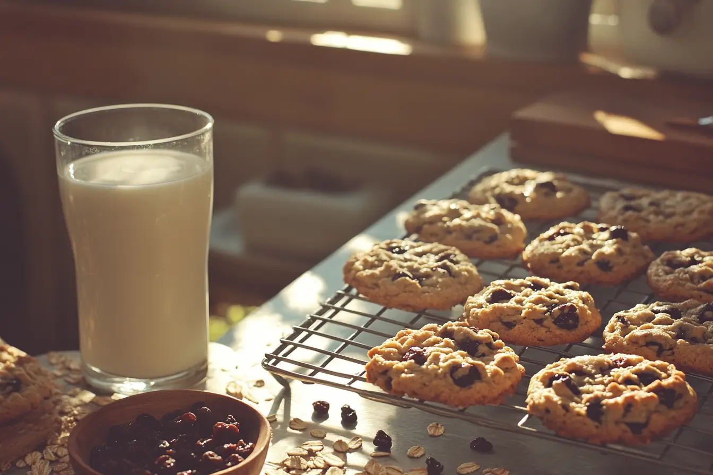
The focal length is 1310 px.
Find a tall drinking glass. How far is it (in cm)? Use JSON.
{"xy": [138, 240], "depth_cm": 63.2}
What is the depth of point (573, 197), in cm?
81.5
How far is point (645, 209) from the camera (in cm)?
79.2
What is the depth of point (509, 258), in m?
0.765
